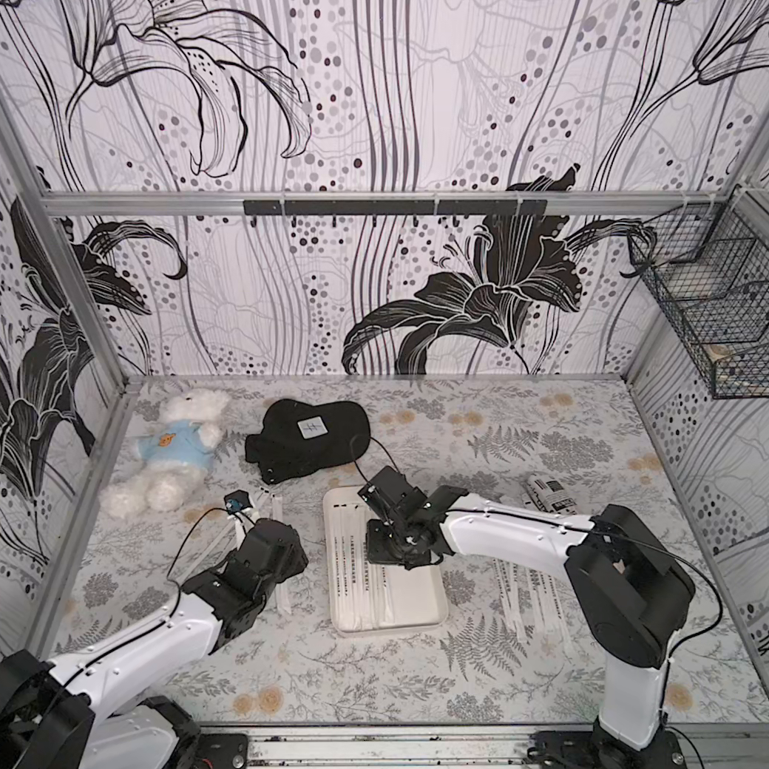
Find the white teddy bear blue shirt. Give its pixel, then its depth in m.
(172, 469), 1.002 m
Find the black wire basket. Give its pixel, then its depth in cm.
(739, 296), 90.6 cm
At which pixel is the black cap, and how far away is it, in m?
(295, 438), 1.087 m
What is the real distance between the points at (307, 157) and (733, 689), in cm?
106.9
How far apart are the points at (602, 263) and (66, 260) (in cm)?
102.9
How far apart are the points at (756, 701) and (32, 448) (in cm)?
122.5
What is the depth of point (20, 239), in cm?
90.9
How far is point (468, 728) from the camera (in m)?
0.788
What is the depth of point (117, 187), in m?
0.934
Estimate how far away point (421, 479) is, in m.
1.072
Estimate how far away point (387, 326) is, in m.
1.188
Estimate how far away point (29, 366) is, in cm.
94.2
